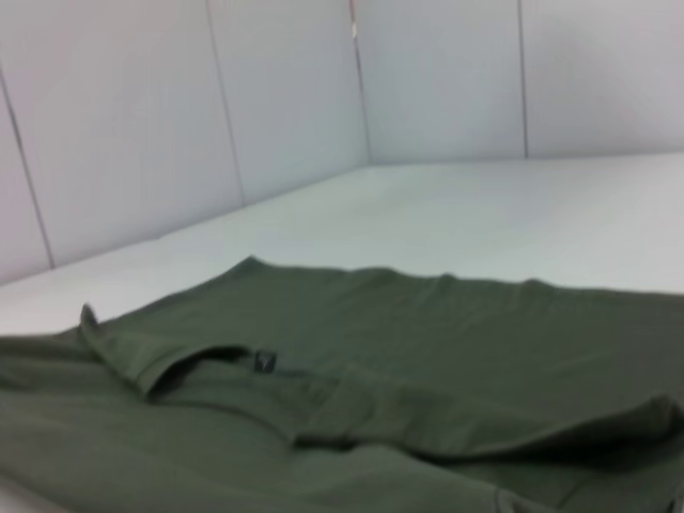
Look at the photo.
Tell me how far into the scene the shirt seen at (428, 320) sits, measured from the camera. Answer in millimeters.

roughly 544 millimeters

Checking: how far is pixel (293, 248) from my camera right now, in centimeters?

roughly 86.1 centimeters

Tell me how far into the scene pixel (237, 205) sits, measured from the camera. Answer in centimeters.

roughly 122.5 centimeters

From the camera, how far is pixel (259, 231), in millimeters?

roughly 1003 millimeters

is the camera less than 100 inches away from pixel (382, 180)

yes

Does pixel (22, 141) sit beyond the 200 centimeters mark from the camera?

no

